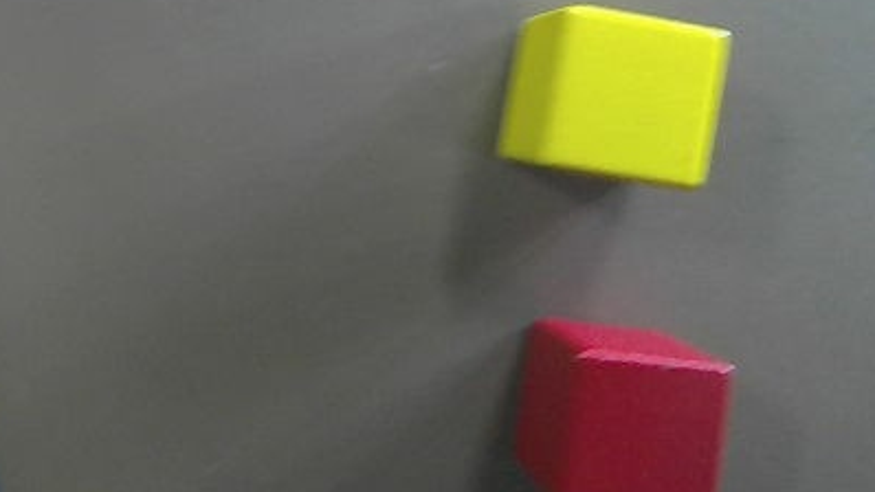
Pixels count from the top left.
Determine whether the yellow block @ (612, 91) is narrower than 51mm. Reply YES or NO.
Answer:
NO.
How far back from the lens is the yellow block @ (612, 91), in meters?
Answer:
About 0.304m.
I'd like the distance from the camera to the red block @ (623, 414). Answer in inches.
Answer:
About 12.0in.
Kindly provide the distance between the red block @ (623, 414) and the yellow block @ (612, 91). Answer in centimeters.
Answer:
About 9.6cm.
